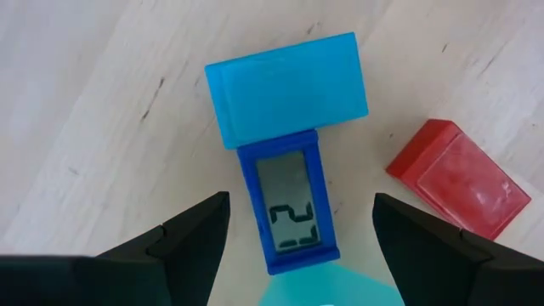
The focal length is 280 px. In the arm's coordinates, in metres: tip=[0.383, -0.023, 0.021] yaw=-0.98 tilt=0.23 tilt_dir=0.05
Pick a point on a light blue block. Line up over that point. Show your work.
Light blue block: at (287, 87)
Going straight down, the gripper lands at: (292, 192)
Error right in the image ≈ -0.003 m
Error up in the image ≈ 0.045 m
Image right, in the arm's axes = (cos(yaw), sin(yaw)) = (cos(-0.98), sin(-0.98)) = (0.557, -0.830)
Image up, in the arm's axes = (-sin(yaw), cos(yaw)) = (0.830, 0.557)
Move = error right × image right + error up × image up = -0.003 × (0.557, -0.830) + 0.045 × (0.830, 0.557) = (0.036, 0.028) m
Target = tip + move = (0.383, -0.023) + (0.036, 0.028) = (0.419, 0.005) m
Distance to move = √(0.036² + 0.028²) = 0.046 m
Lined up to begin with (within 0.02 m)? 0.046 ≥ 0.02, so no
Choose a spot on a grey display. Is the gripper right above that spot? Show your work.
Grey display: at (289, 208)
Going straight down, the gripper lands at: (292, 192)
Error right in the image ≈ -0.001 m
Error up in the image ≈ -0.007 m
Image right, in the arm's axes = (cos(yaw), sin(yaw)) = (cos(-0.98), sin(-0.98)) = (0.557, -0.830)
Image up, in the arm's axes = (-sin(yaw), cos(yaw)) = (0.830, 0.557)
Move = error right × image right + error up × image up = -0.001 × (0.557, -0.830) + (-0.007) × (0.830, 0.557) = (-0.006, -0.003) m
Target = tip + move = (0.383, -0.023) + (-0.006, -0.003) = (0.377, -0.026) m
Distance to move = √((-0.006)² + (-0.003)²) = 0.007 m
Lined up (within 0.02 m)? 0.007 < 0.02, so yes
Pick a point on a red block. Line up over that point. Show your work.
Red block: at (460, 178)
Going straight down, the gripper lands at: (292, 192)
Error right in the image ≈ 0.077 m
Error up in the image ≈ 0.006 m
Image right, in the arm's axes = (cos(yaw), sin(yaw)) = (cos(-0.98), sin(-0.98)) = (0.557, -0.830)
Image up, in the arm's axes = (-sin(yaw), cos(yaw)) = (0.830, 0.557)
Move = error right × image right + error up × image up = 0.077 × (0.557, -0.830) + 0.006 × (0.830, 0.557) = (0.048, -0.061) m
Target = tip + move = (0.383, -0.023) + (0.048, -0.061) = (0.431, -0.084) m
Distance to move = √(0.048² + (-0.061)²) = 0.078 m
Lined up to begin with (within 0.02 m)? 0.078 ≥ 0.02, so no
